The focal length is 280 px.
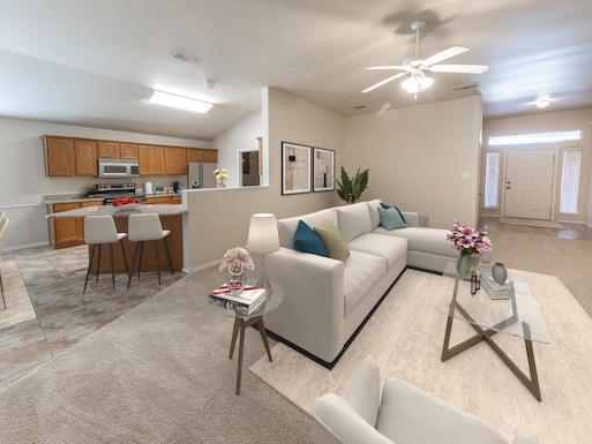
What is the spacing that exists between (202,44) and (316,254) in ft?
8.82

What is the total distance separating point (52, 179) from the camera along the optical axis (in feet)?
18.6

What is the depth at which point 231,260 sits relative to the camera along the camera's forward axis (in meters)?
1.86

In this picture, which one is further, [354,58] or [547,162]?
[547,162]

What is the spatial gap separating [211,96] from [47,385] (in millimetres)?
4704

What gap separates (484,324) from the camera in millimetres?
1719

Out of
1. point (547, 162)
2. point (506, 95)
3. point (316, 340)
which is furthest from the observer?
point (547, 162)

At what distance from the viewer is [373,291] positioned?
2.58 m

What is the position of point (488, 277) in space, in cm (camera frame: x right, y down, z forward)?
(163, 46, 223)

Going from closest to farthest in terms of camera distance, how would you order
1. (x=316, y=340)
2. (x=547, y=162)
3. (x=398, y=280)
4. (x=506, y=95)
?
(x=316, y=340), (x=398, y=280), (x=506, y=95), (x=547, y=162)

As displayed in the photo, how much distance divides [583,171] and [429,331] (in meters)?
7.27

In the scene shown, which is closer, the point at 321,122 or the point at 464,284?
the point at 464,284

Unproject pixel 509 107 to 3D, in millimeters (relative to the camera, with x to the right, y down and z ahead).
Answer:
(4790, -2549, 5909)

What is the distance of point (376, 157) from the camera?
20.2ft

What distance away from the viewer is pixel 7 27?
288 cm

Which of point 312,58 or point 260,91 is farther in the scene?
point 260,91

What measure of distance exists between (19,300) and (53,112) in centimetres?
358

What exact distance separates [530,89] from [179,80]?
5827 millimetres

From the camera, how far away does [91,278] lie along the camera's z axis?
152 inches

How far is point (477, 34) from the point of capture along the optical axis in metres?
2.77

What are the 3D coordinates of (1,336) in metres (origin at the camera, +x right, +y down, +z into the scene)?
(-2.44, 0.96, 2.53)

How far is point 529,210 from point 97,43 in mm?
9318

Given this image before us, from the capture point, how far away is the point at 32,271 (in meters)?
4.17
